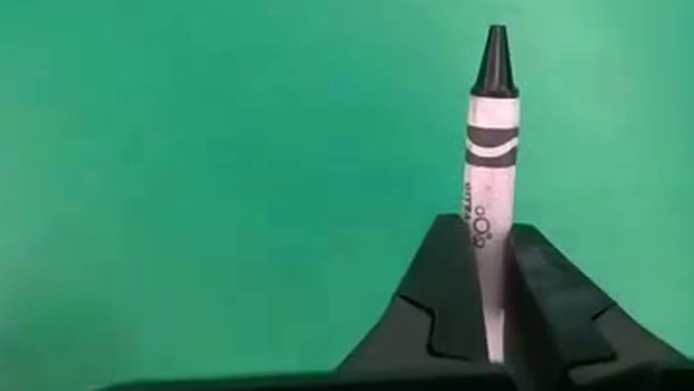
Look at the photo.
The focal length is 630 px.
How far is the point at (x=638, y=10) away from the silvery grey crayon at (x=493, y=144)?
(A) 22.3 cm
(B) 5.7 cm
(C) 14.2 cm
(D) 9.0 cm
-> C
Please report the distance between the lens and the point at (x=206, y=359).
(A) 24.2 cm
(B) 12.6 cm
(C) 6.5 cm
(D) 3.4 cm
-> A
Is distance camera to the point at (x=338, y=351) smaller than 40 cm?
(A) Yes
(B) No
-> A
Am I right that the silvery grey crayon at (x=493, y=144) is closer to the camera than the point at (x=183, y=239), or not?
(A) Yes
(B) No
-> A
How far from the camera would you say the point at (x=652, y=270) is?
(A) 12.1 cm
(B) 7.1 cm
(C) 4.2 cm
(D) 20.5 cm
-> D
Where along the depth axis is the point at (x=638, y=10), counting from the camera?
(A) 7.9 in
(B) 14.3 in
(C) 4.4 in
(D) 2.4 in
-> A
